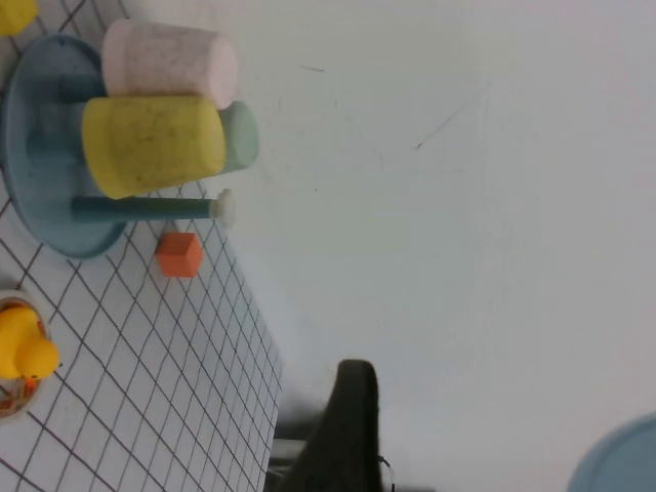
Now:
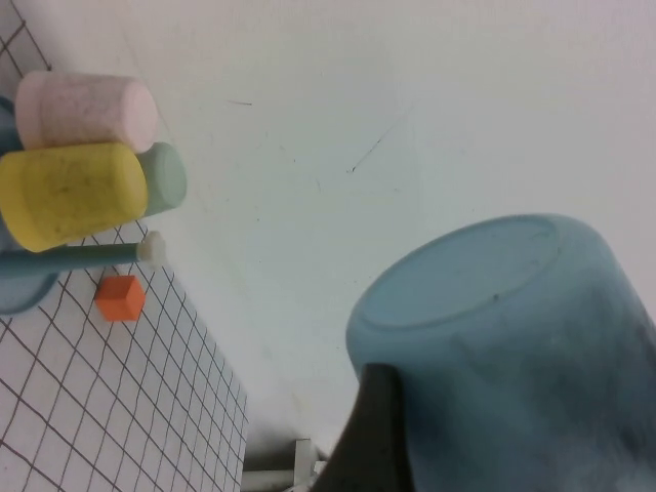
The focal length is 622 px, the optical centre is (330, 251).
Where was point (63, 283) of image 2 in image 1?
[128, 234]
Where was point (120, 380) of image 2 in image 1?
[172, 335]
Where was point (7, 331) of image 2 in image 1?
[76, 275]
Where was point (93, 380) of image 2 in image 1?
[149, 332]
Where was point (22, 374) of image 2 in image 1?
[86, 318]
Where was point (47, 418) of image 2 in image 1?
[105, 364]
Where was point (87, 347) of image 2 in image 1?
[146, 300]
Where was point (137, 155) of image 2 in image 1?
[218, 111]
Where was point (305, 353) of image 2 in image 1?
[347, 327]
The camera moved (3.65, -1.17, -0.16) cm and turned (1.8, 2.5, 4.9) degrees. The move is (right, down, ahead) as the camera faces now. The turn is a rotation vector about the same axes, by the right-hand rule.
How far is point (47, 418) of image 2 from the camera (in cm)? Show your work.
In image 1: (105, 364)
Lens distortion: small
Corrected for the turn = (105, 364) rotated by (-1.8, -2.5, -4.9) degrees = (84, 407)
Parallax in x = 84 − 47 = 37 px
Pixels from centre = 84 − 330 = -246 px
Depth = (focal length × move right − pixels from centre × move ahead) / parallax = (622 × 3.65 − (-246) × (-0.16)) / 37 = (2270.3 − 39.36) / 37 = 2230.94 / 37 = 60.3 cm
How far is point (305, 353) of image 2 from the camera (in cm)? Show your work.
In image 1: (347, 327)
Lens distortion: small
Corrected for the turn = (347, 327) rotated by (-1.8, -2.5, -4.9) degrees = (327, 346)
Parallax in x = 327 − 305 = 22 px
Pixels from centre = 327 − 330 = -3 px
Depth = (focal length × move right − pixels from centre × move ahead) / parallax = (622 × 3.65 − (-3) × (-0.16)) / 22 = (2270.3 − 0.48) / 22 = 2269.82 / 22 = 103.2 cm
